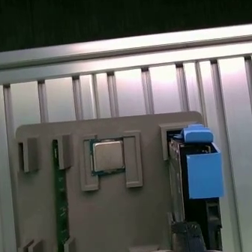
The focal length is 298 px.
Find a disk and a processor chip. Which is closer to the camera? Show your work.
Disk: pixel (196, 164), depth ≈ 17.4 cm
Processor chip: pixel (107, 156), depth ≈ 31.3 cm
Compare the depths: 17.4 < 31.3
Answer: disk
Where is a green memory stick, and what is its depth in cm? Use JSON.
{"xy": [60, 209], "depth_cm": 30.0}
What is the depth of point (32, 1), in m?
1.160
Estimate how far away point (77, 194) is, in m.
0.320
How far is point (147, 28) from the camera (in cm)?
115.6
